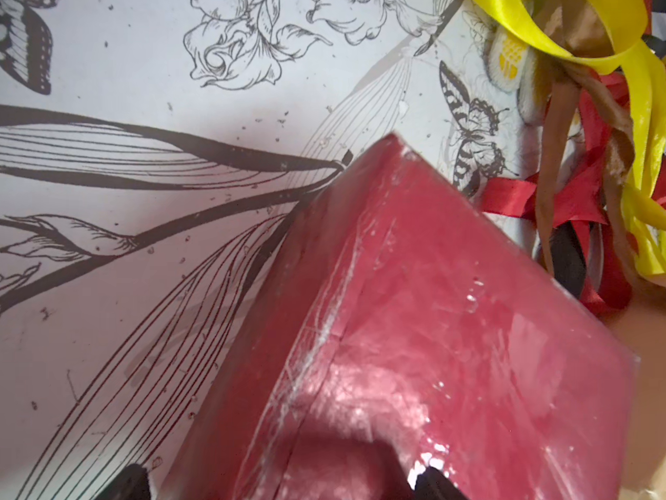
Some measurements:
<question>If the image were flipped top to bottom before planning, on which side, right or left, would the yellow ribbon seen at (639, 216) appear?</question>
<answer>right</answer>
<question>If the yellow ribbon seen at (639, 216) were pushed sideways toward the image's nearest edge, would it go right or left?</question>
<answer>right</answer>
